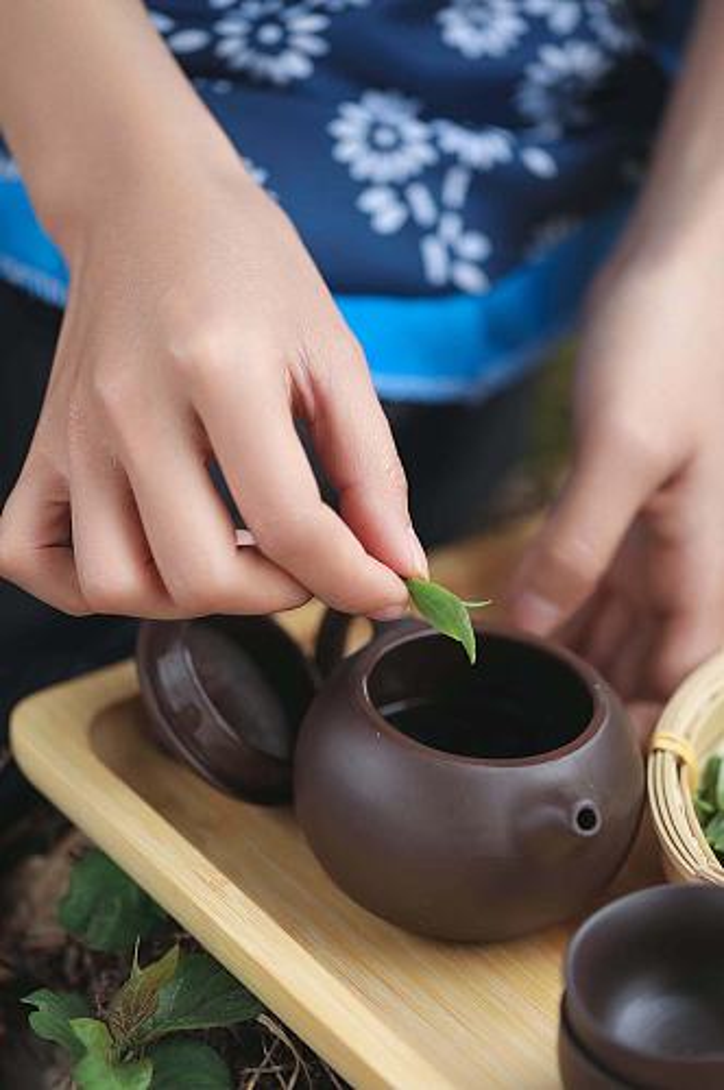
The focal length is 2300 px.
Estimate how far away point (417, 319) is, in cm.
73.8
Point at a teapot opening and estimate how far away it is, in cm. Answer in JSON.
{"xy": [480, 696], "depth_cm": 62.9}
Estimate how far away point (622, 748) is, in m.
0.591
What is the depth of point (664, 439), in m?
0.672
